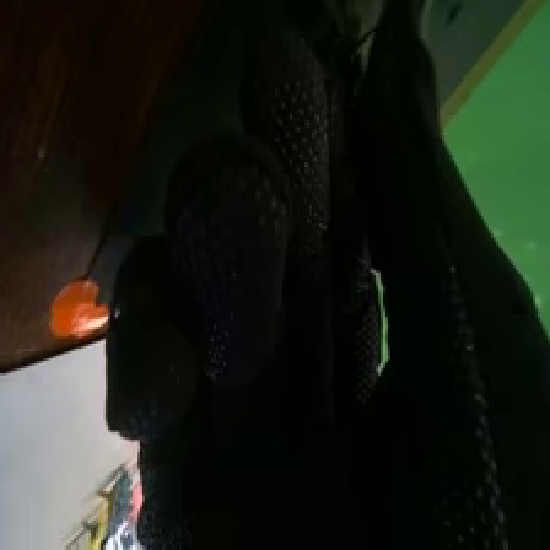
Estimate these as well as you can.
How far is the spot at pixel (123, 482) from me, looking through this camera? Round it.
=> ~28 centimeters
